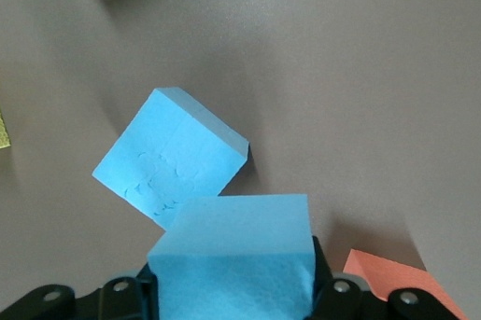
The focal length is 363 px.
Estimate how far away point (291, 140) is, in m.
0.252
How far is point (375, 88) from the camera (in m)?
0.248
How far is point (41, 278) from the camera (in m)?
0.263
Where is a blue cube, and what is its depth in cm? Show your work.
Location: (234, 275)
Edges: (152, 272), (315, 272)
Span in pixels = 315 - 152 = 163 px
True span ≈ 5.6 cm
Distance = focal length × true span / span in pixels = 363 × 5.6 / 163 = 12.5 cm
